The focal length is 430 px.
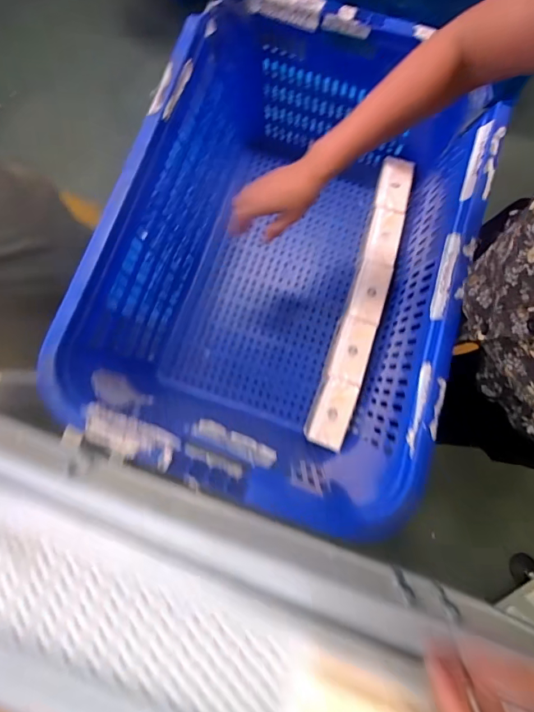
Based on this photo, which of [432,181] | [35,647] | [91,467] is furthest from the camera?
[432,181]

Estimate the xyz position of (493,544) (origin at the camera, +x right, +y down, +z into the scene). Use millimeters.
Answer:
(650, 509, 1339)

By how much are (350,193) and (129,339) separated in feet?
1.865

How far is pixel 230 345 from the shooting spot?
91.0 centimetres

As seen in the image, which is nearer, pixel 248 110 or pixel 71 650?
pixel 71 650

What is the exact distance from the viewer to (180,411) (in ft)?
2.954

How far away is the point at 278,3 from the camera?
0.588 m

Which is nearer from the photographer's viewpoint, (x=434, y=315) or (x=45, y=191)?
(x=434, y=315)

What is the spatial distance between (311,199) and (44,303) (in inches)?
25.75

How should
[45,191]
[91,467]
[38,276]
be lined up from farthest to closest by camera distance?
[45,191]
[38,276]
[91,467]

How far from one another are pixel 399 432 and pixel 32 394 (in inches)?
20.85

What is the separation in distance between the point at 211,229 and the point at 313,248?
0.227 metres

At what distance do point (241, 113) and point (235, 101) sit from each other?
0.146ft

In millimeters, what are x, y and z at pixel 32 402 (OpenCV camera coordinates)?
(-343, 57, 669)

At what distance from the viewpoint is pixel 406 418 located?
22.92 inches

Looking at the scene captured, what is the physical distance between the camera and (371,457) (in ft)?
2.308

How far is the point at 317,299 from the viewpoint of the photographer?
2.944ft

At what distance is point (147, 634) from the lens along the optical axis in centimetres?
46.3

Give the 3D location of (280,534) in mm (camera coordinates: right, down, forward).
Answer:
(18, 200, 566)

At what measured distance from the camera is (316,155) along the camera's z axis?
1.602 ft

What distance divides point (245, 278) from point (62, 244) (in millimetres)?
496

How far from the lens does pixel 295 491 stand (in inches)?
23.15
